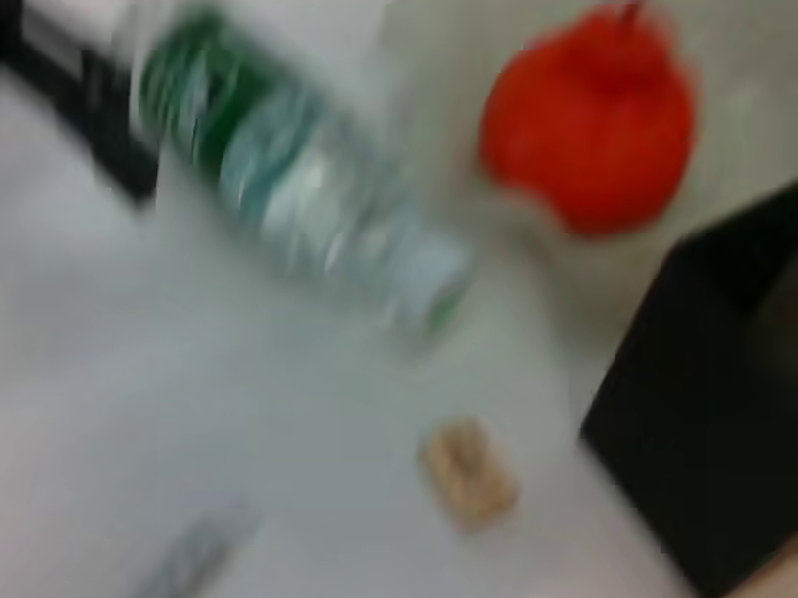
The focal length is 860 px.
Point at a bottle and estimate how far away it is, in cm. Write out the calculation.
Location: (285, 158)
Edges: (153, 37), (451, 314)
Span in the image = sqrt((451 - 153)**2 + (314 - 37)**2) = 407 px
Actual span ~ 16.4 cm
Distance = focal length * actual span / span in the image = 860 * 16.4 / 407 = 34.7 cm
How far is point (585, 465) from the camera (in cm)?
31.6
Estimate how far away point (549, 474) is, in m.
0.314
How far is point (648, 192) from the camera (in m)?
0.343
